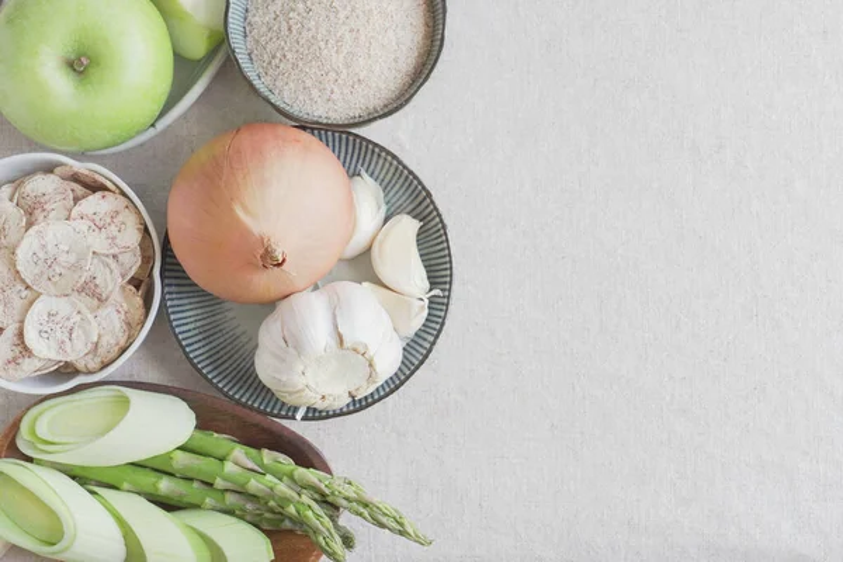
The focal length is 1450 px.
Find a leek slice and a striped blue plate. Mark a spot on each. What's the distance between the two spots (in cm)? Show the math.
Leek slice: at (106, 427), depth ≈ 63.9 cm
Striped blue plate: at (238, 325), depth ≈ 66.6 cm
Difference across the image ≈ 7.0 cm
Depth difference = 66.6 - 63.9 = 2.7 cm
Total distance = √(difference across the image² + depth difference²) = √(7.0² + 2.7²) = 7.5 cm
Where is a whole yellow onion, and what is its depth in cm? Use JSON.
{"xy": [260, 214], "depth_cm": 60.1}
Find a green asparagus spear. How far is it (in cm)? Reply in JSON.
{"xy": [250, 517], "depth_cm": 65.0}
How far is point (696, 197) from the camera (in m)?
0.693
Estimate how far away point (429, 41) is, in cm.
65.4
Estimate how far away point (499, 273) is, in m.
0.687
